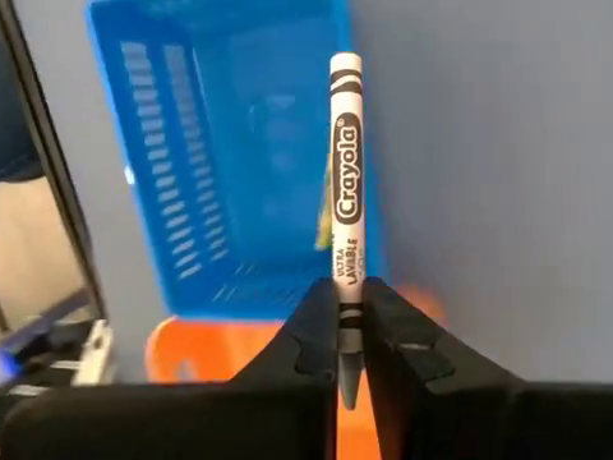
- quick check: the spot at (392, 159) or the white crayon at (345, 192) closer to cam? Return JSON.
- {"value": "white crayon at (345, 192)"}
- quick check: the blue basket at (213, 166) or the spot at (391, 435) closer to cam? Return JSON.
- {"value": "spot at (391, 435)"}
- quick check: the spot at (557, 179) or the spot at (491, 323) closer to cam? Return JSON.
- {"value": "spot at (557, 179)"}
